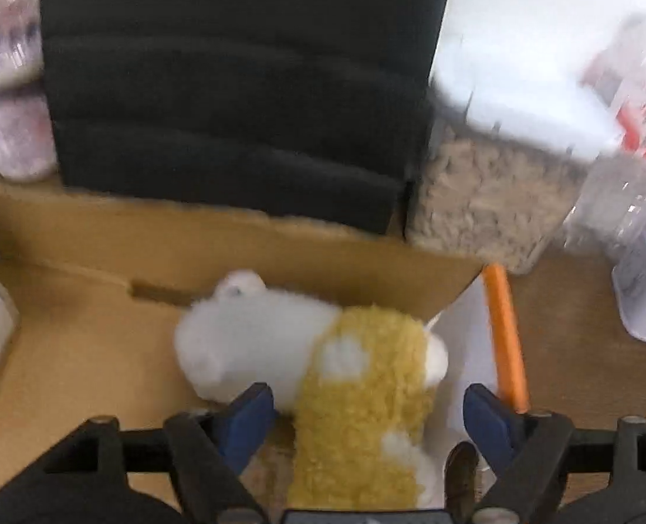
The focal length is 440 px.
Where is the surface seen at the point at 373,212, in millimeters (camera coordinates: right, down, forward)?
(30, -30, 261)

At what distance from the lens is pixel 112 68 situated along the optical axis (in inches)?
9.10

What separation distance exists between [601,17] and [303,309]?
11.15 inches

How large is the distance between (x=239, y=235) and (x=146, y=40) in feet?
0.443

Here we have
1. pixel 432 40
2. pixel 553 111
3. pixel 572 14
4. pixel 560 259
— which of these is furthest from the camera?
pixel 560 259

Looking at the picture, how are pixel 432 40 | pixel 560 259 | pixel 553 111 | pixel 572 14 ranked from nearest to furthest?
pixel 432 40 < pixel 553 111 < pixel 572 14 < pixel 560 259

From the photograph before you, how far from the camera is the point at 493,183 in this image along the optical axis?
0.773 ft

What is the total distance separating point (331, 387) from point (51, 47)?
276 mm

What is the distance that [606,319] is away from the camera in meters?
0.266

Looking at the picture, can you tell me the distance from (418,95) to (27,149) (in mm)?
318

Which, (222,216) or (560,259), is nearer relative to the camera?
(222,216)

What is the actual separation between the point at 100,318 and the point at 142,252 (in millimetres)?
49

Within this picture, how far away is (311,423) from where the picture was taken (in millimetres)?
156

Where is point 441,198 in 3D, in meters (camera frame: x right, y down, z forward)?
(0.071, -0.039, 0.255)

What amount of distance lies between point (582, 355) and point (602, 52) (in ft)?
0.719

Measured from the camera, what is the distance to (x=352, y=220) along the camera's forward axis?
0.269 metres

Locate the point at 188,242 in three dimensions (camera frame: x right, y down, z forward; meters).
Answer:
(-0.067, -0.010, 0.208)

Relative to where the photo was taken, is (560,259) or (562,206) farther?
(560,259)

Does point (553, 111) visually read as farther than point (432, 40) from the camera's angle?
Yes

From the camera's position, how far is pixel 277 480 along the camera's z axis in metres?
0.177

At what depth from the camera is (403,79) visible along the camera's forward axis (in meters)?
0.199

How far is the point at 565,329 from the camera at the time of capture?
0.838 feet

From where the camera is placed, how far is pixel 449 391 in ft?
0.568
